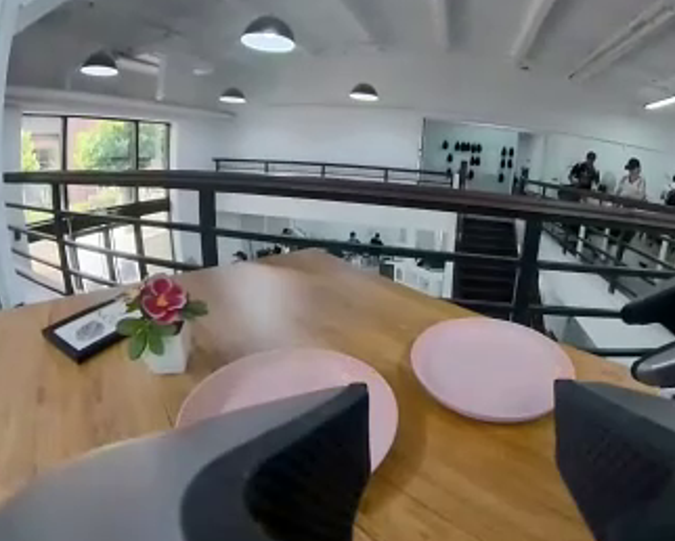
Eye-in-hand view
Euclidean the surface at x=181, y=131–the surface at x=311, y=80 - 102.5 in
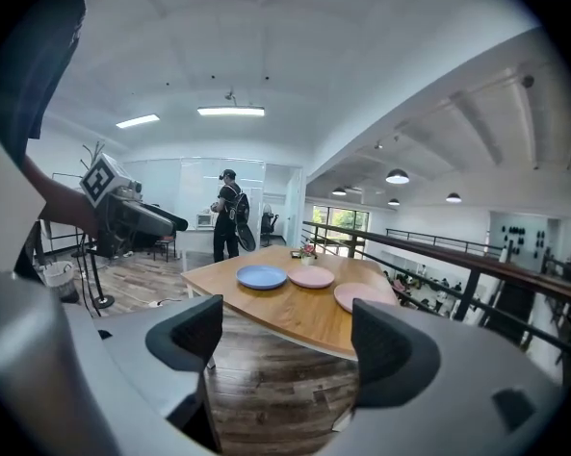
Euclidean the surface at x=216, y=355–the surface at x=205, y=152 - 152.7 in
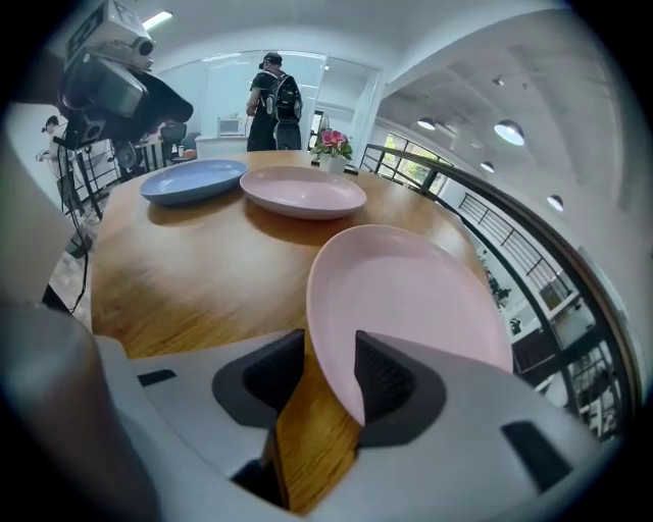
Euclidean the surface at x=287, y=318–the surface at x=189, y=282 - 4.2 in
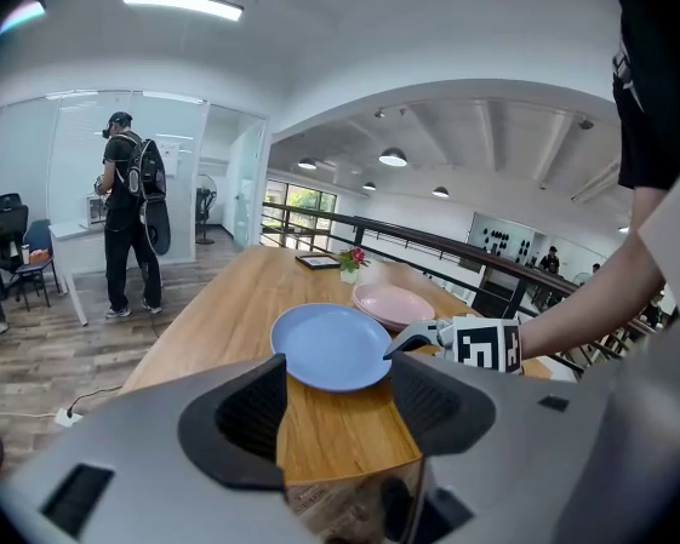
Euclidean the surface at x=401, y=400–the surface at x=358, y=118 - 187.4 in
